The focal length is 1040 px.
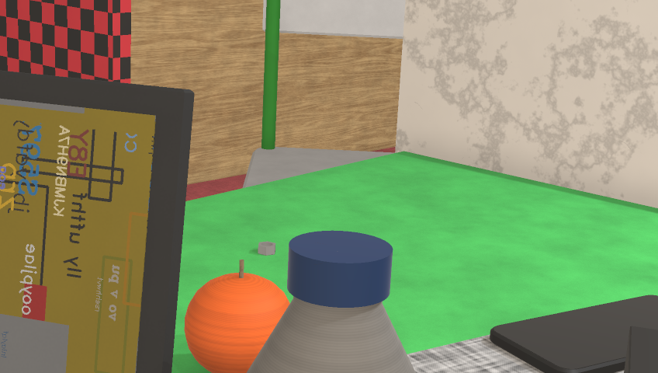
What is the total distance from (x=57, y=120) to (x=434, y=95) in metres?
0.825

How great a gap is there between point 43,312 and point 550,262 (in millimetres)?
542

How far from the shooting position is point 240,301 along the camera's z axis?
0.558 m

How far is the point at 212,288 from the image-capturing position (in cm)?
56.8

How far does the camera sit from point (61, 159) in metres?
0.338

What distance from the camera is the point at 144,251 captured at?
332 mm

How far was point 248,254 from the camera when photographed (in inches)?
31.31

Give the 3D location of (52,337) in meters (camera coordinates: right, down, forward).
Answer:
(-0.091, 0.050, 0.343)

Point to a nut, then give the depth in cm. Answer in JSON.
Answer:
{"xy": [266, 248], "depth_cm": 79.3}

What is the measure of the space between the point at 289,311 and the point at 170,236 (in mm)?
52

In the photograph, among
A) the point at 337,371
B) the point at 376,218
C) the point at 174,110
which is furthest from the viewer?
the point at 376,218

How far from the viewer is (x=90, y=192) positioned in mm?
336

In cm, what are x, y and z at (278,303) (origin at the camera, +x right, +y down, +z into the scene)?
(-2.7, 6.4, 56.8)

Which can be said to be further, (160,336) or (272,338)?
(160,336)

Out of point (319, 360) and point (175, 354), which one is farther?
point (175, 354)

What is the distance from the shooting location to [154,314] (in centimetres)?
33.3

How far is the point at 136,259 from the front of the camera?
13.12 inches

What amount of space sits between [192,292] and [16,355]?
36.5cm
